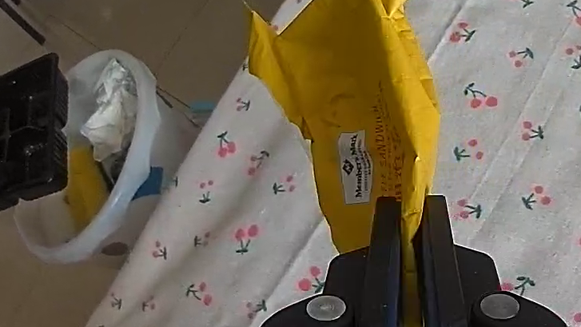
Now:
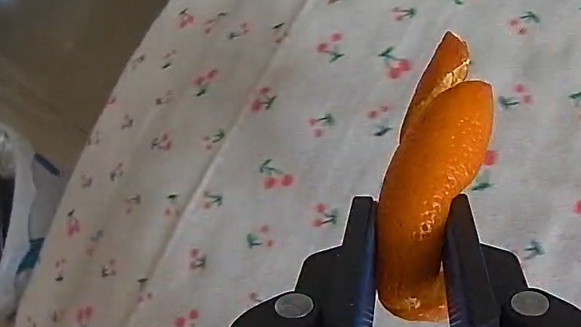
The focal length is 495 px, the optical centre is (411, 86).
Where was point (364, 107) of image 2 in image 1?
[560, 45]
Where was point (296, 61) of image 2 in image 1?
[490, 4]
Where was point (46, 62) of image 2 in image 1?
[110, 14]
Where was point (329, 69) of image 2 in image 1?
[523, 12]
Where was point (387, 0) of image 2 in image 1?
out of view
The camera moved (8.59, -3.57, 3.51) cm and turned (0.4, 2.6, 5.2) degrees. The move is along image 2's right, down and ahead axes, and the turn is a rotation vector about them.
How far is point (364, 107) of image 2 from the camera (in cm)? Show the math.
Match in image 1: (560, 45)
Lens distortion: small
Without the rotation = (560, 45) rotated by (-0.4, -2.6, -5.2) degrees = (532, 37)
Shift in x = 532 − 364 = 168 px
Pixels from centre = 532 − 411 = 121 px
Depth = (focal length × move right − pixels from centre × move ahead) / shift = (495 × 8.59 − 121 × 3.51) / 168 = (4252.05 − 424.71) / 168 = 3827.34 / 168 = 22.8 cm
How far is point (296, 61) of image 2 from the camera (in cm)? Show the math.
Match in image 1: (490, 4)
Lens distortion: small
Without the rotation = (490, 4) rotated by (-0.4, -2.6, -5.2) degrees = (460, 2)
Shift in x = 460 − 296 = 164 px
Pixels from centre = 460 − 411 = 49 px
Depth = (focal length × move right − pixels from centre × move ahead) / shift = (495 × 8.59 − 49 × 3.51) / 164 = (4252.05 − 171.99) / 164 = 4080.06 / 164 = 24.9 cm
